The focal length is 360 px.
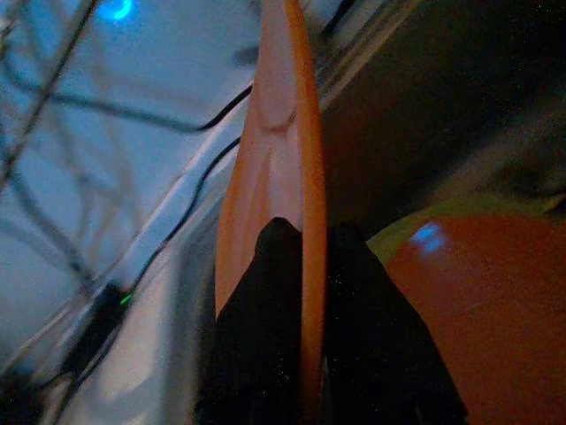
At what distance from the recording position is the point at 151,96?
1.209ft

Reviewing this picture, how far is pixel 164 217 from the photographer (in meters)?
0.446

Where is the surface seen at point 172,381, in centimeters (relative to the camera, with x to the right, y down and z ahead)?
(-9.0, 14.5, 29.0)

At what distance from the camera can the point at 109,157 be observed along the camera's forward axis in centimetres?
39.0

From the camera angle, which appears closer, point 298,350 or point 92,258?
point 298,350

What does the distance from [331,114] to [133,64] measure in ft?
0.662

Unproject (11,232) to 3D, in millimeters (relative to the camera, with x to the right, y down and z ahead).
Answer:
(-311, 31, 407)

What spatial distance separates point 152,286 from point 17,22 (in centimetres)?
29.7

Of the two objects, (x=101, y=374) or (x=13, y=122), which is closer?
(x=13, y=122)

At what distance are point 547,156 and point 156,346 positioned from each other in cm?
39.9

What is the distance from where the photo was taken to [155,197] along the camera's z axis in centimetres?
43.5

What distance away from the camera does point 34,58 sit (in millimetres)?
320

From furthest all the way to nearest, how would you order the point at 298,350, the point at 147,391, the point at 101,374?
1. the point at 101,374
2. the point at 147,391
3. the point at 298,350

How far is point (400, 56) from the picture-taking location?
28.9 cm

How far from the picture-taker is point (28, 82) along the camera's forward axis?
0.329 metres

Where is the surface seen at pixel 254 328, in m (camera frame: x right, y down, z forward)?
(-0.005, 0.021, 0.060)

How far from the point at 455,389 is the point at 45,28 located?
15.36 inches

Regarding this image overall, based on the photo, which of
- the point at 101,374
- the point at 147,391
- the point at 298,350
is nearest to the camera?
the point at 298,350

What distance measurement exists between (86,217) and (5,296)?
169 millimetres

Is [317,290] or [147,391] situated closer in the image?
[317,290]

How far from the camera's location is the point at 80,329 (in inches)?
18.86

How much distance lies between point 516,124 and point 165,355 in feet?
1.254

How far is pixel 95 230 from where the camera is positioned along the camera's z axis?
433 millimetres
